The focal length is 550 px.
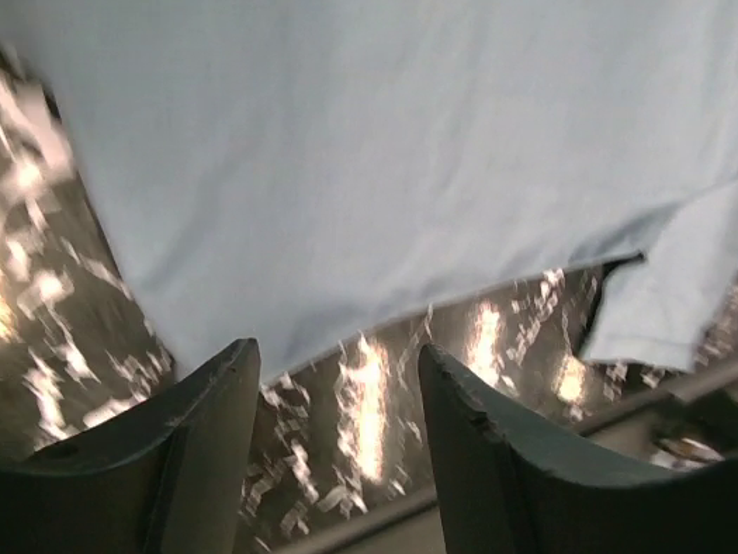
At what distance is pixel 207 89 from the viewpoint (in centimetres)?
21.9

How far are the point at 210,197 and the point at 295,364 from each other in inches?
4.49

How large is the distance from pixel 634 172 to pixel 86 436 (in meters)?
0.389

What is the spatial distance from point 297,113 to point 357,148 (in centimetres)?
3.7

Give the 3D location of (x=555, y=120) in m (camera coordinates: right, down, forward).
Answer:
(0.109, -0.091, 0.324)

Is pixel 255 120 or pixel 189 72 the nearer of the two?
pixel 189 72

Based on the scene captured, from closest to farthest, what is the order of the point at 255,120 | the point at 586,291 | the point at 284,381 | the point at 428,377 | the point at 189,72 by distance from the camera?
the point at 428,377
the point at 189,72
the point at 255,120
the point at 284,381
the point at 586,291

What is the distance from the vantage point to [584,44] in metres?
0.307

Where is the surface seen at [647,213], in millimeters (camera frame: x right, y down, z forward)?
(205, -47, 412)

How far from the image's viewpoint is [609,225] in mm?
395

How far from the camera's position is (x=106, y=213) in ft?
0.722

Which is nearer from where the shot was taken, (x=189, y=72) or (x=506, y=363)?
(x=189, y=72)

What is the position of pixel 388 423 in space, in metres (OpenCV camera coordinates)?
(0.013, 0.101, 0.376)

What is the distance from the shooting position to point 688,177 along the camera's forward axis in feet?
1.369

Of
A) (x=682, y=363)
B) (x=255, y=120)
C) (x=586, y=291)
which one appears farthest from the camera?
(x=682, y=363)

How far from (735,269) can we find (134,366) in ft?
1.753

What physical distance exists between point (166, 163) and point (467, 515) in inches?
7.40

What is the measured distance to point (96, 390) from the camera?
0.254 m

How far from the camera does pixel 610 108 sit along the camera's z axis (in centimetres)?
34.2

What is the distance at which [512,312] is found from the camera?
38.9cm

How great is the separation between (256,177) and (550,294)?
0.808ft

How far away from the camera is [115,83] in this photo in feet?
0.659

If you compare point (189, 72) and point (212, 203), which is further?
point (212, 203)
